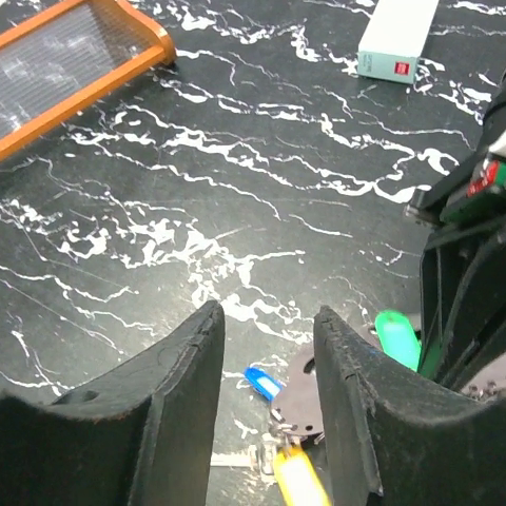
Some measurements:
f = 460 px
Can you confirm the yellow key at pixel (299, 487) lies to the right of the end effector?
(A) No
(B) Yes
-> B
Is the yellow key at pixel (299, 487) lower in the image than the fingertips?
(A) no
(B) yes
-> B
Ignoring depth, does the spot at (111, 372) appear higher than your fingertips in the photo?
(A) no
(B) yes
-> A
